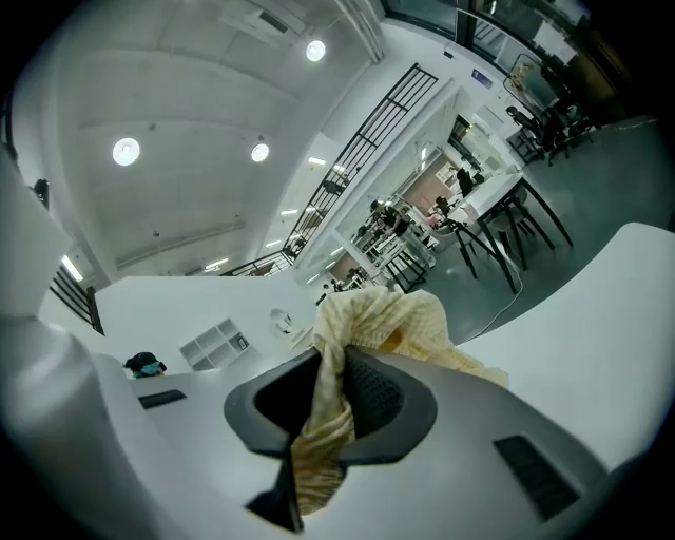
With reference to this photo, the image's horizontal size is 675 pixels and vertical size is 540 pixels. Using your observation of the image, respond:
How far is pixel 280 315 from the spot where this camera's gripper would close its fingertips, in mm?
3578

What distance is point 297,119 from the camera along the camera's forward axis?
3.89 metres

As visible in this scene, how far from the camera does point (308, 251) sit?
5851mm

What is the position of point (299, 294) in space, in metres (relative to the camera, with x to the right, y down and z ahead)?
(-0.917, 0.742, 4.101)

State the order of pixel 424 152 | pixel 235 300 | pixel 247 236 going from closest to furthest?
pixel 235 300 → pixel 424 152 → pixel 247 236

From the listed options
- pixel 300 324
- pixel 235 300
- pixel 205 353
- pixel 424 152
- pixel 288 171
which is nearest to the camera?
pixel 205 353

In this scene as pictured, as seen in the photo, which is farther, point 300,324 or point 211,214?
point 211,214

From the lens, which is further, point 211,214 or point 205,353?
point 211,214

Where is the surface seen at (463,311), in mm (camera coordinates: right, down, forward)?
(1361, 475, 1379)

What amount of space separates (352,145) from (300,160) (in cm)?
225.6

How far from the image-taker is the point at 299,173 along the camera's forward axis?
21.047 feet

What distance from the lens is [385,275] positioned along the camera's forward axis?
5.09 meters

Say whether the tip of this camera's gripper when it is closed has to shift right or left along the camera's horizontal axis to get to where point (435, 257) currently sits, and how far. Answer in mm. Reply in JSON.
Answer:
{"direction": "right", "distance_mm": 2297}

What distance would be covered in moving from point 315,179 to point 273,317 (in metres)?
7.00

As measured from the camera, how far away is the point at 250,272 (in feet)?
18.19

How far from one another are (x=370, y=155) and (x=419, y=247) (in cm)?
293.8

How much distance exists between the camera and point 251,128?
3.49 m

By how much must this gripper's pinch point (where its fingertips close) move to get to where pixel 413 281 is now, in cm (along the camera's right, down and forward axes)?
(163.1, 24.4, 293.7)

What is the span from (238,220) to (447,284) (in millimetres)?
7670

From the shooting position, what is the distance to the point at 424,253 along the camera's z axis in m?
3.04

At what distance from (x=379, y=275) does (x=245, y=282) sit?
145.93 inches

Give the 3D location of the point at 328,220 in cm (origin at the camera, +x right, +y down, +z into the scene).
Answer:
(-17.4, -145.8, 499.9)

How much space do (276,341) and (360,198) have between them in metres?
4.27

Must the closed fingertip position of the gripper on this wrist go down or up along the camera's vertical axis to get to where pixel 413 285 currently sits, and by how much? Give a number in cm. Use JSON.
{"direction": "down", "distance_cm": 31.7}

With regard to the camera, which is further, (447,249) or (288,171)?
(288,171)

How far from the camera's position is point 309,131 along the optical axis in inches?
171.60

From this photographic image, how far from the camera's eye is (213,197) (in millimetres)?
4607
